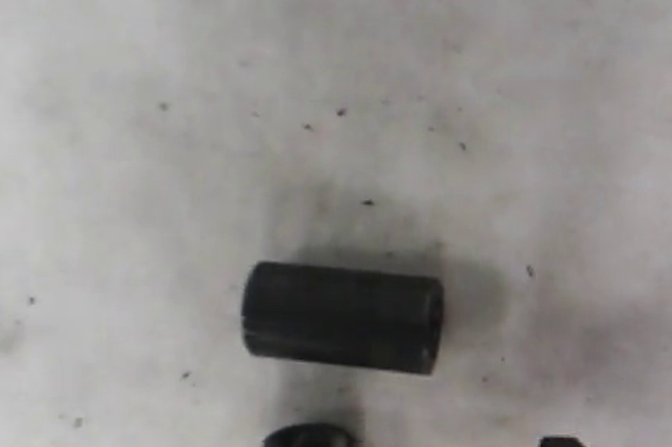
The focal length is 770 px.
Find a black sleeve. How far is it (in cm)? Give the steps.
Pixel: (341, 319)
Edges: (243, 305), (440, 327)
Span in pixels = √((440 - 243)² + (327 - 305)²) = 198 px
Physical span ≈ 3.6 cm
Depth = focal length · physical span / span in pixels = 770 · 3.6 / 198 = 14.0 cm
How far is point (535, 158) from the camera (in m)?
0.14
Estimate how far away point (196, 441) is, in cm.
16.4
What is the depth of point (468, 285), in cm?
14.8
